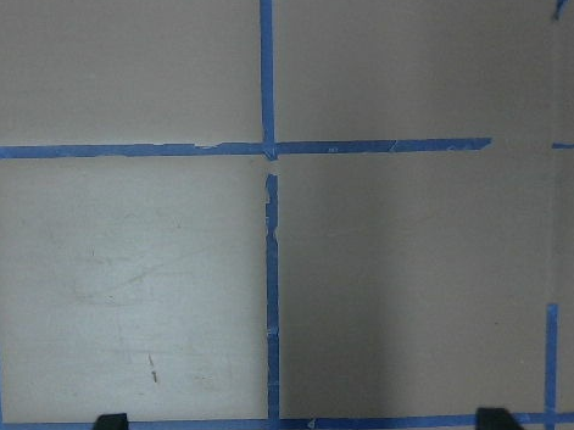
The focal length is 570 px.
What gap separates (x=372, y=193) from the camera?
0.480 meters

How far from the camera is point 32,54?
453mm

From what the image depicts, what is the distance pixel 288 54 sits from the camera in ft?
1.531

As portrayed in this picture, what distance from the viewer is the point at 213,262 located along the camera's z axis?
476 mm

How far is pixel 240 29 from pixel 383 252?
0.723 ft

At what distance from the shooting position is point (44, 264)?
1.531 ft

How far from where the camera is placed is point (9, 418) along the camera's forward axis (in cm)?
47.5

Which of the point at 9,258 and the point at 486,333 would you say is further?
the point at 486,333

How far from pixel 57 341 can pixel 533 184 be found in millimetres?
424

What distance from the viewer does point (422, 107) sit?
0.477 metres

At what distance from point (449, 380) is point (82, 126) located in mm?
380

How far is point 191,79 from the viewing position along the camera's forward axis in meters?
0.463

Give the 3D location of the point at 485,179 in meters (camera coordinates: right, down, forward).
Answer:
(0.166, -0.030, 0.485)

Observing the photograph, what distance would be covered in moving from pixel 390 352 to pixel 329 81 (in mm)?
236

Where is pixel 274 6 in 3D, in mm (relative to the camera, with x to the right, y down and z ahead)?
(-10, -170, 463)

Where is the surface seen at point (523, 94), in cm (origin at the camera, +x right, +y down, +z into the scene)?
(19.6, -10.0, 48.2)

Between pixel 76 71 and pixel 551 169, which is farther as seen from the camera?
pixel 551 169

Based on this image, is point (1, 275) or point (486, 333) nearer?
point (1, 275)

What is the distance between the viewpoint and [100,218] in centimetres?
46.7

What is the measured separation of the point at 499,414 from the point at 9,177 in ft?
1.424

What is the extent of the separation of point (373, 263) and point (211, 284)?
0.139 m
